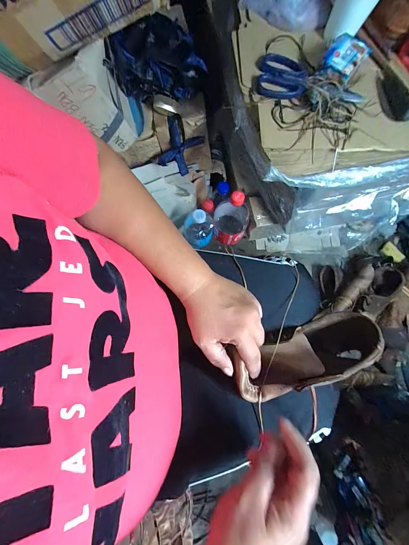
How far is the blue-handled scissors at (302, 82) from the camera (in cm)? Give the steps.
Opposite edges: (254, 86), (363, 99)
True size across the view ~ 17.8 cm
Size in pixels = sqrt((363 - 254)**2 + (99 - 86)**2) = 110 px
Focal length ~ 240 px
Distance from the camera = focal length * true size / size in pixels = 240 * 17.8 / 110 = 38.8 cm
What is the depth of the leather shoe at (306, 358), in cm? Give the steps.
Opposite edges: (234, 381), (382, 333)
True size across the view ~ 20.9 cm
Size in pixels = sqrt((382 - 234)**2 + (381 - 333)**2) = 156 px
Distance from the camera = focal length * true size / size in pixels = 240 * 20.9 / 156 = 32.2 cm
